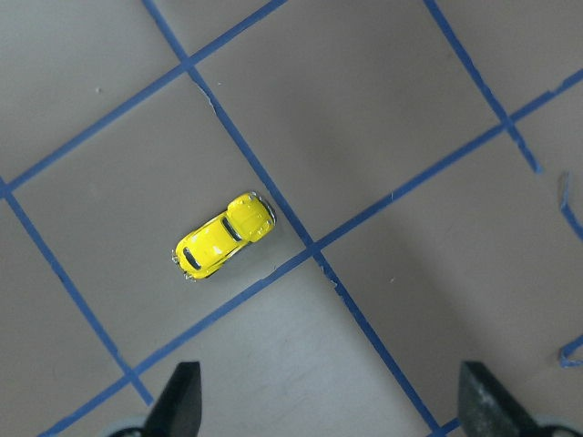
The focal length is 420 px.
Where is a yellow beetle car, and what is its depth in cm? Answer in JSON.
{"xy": [248, 220], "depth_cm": 42.1}
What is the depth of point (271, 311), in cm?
45.4
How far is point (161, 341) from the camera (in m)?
0.46
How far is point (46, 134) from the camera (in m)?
0.45
